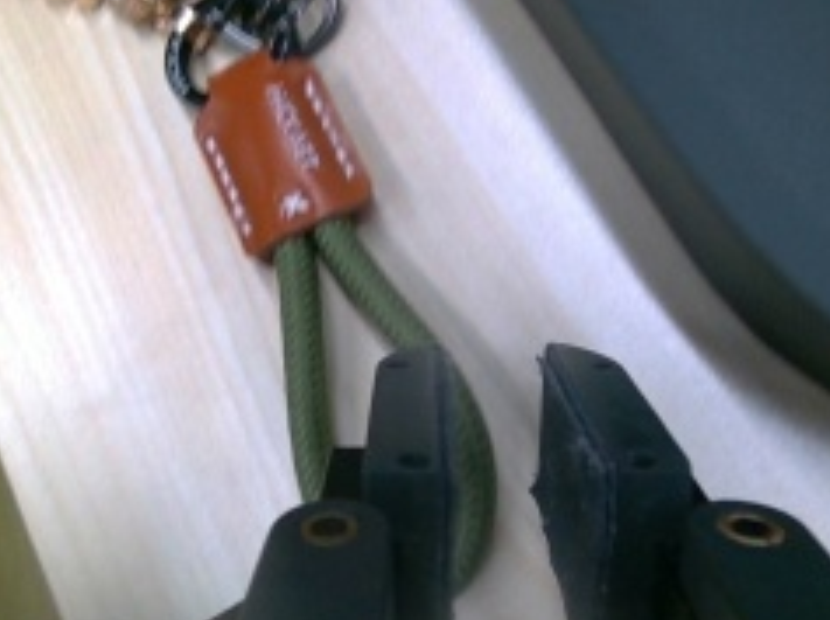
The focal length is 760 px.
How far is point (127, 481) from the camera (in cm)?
14.1
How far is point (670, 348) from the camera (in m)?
0.124
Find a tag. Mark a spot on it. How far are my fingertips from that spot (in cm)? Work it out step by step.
Where the fingertips would meet: pixel (486, 404), depth ≈ 11.2 cm
Tag: pixel (281, 155), depth ≈ 13.5 cm
Forward = object depth - fingertip depth = 13.5 - 11.2 = 2.3 cm
Right of the fingertips ≈ -3.4 cm
Down from the fingertips ≈ -4.3 cm
Distance = √(forward² + right² + down²) = √(2.3² + (-3.4)² + (-4.3)²) = 5.9 cm
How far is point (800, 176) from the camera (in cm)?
12.0
